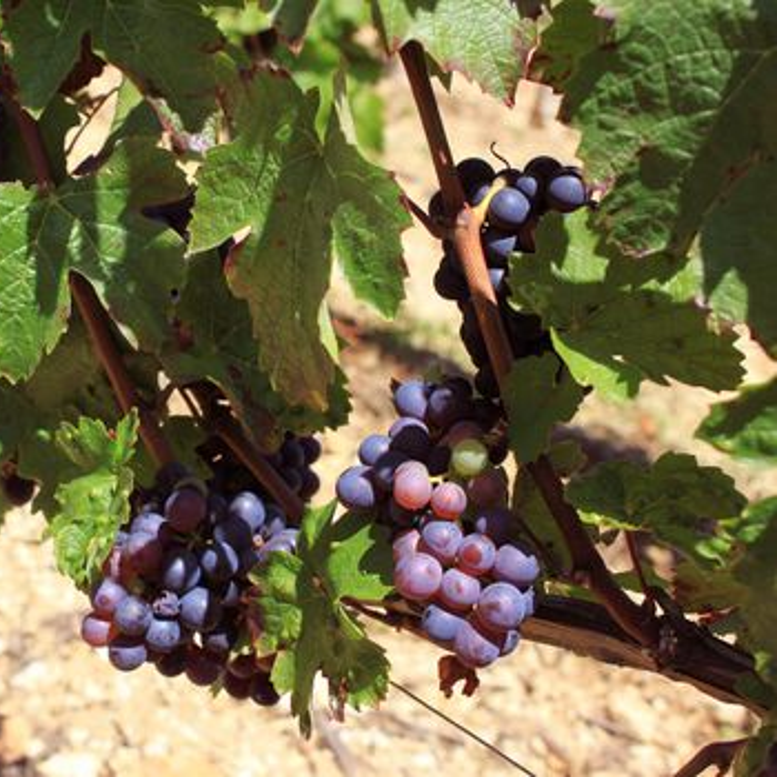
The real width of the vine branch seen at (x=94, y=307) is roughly 0.010 m.
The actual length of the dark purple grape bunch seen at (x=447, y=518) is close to 0.103 m.
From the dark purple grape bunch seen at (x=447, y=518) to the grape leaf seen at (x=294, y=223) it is 0.118 m.
